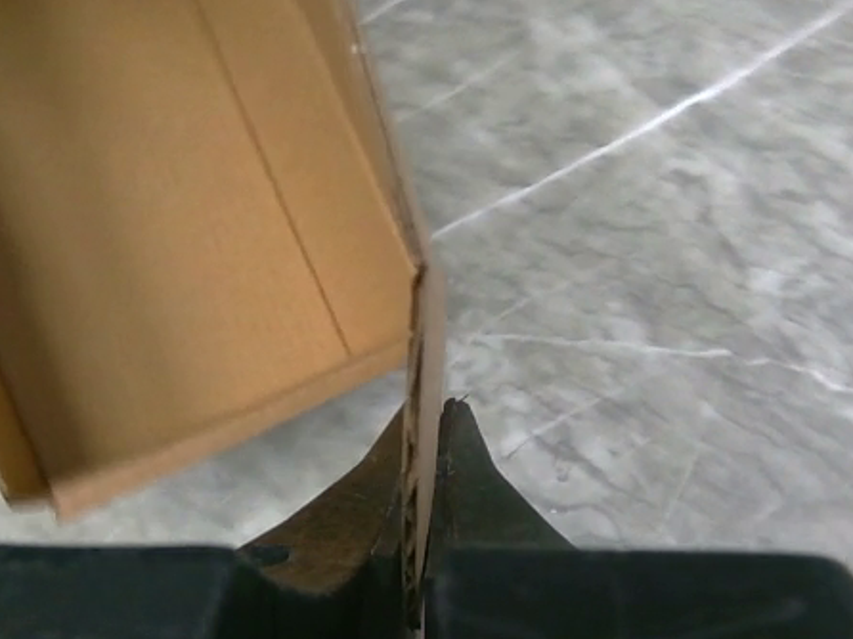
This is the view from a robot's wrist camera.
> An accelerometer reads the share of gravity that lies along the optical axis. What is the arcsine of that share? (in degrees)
84
